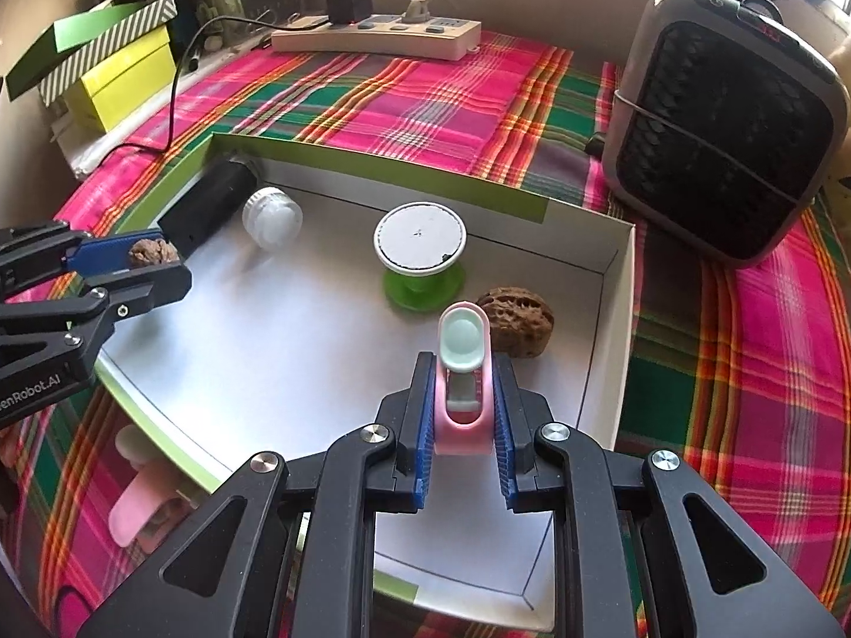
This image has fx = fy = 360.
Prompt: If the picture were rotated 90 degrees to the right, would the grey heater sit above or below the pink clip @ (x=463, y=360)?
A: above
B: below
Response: B

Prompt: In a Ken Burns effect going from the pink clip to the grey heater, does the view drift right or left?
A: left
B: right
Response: B

